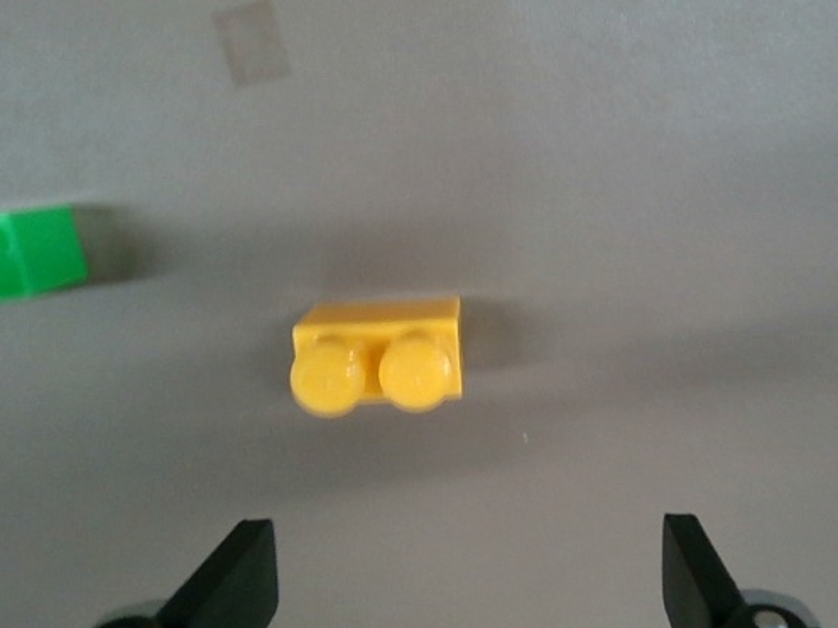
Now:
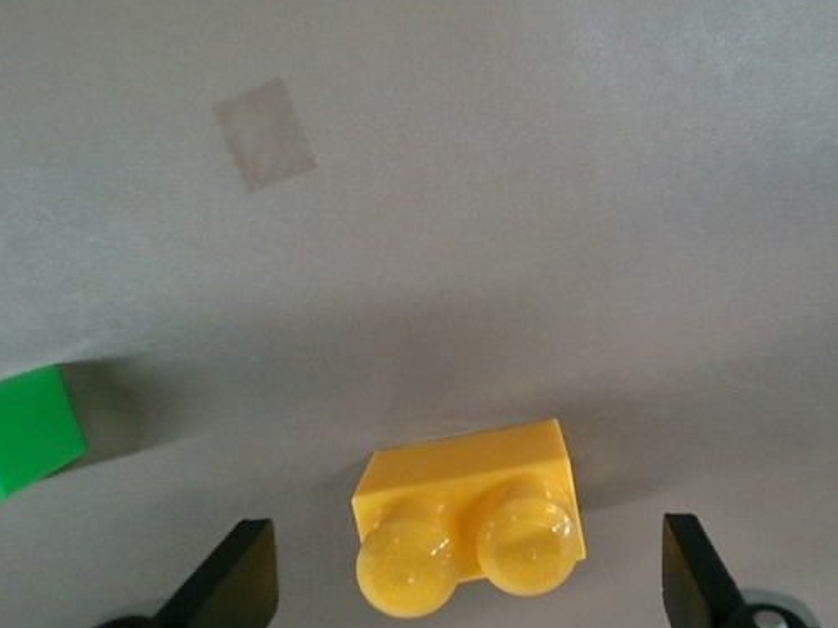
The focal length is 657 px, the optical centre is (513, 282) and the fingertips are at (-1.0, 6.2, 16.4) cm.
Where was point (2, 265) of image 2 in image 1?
[30, 119]
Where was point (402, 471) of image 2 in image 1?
[333, 315]
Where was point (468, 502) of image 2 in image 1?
[378, 343]
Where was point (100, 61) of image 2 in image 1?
out of view
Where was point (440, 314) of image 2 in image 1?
[377, 205]
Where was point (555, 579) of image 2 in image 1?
[431, 400]
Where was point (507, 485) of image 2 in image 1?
[409, 334]
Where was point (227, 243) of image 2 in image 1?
[214, 126]
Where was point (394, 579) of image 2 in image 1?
[316, 384]
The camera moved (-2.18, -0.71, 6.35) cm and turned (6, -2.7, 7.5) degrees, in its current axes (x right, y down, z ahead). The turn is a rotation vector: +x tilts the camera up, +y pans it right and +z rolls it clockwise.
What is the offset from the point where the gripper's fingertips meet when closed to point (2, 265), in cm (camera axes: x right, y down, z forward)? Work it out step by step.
In image 1: (30, 119)
Lens distortion: small
With the camera's turn undone = (30, 119) rotated by (-6, 2.7, -7.5) degrees = (71, 253)
Shift in x = 71 - 2 = 69 px
Pixels from centre = 71 - 513 = -442 px
Depth = (focal length * move right - pixels from centre * move ahead) / shift = (657 * (-2.18) - (-442) * 6.35) / 69 = (-1432.26 - (-2806.7)) / 69 = 1374.44 / 69 = 19.9 cm
Right of the camera ~ -15.7 cm
Down from the camera ~ -0.5 cm
From the fingertips = (right, down, depth) - fingertips = (-15.7, -0.5, 19.9) - (-1.0, 6.2, 16.4) = (-14.7, -6.7, 3.5) cm
Is that point where the fingertips would close? no
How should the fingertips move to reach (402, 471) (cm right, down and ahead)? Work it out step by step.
In image 1: (333, 315)
Lens distortion: small
With the camera's turn undone = (333, 315) rotated by (-6, 2.7, -7.5) degrees = (374, 405)
Shift in y = 405 - 471 = -66 px
Pixels from centre = 405 - 282 = 123 px
Depth = (focal length * move down - pixels from centre * move ahead) / shift = (657 * (-0.71) - 123 * 6.35) / (-66) = (-466.47 - 781.05) / (-66) = -1247.52 / (-66) = 18.9 cm
Right of the camera = (x - centre x) * depth / focal length = (402 - 513) * 18.9 / 657 = -3.2 cm
Down from the camera = (y - centre y) * depth / focal length = (471 - 282) * 18.9 / 657 = 5.4 cm
From the fingertips = (right, down, depth) - fingertips = (-3.2, 5.4, 18.9) - (-1.0, 6.2, 16.4) = (-2.2, -0.8, 2.5) cm
Is that point where the fingertips would close? no
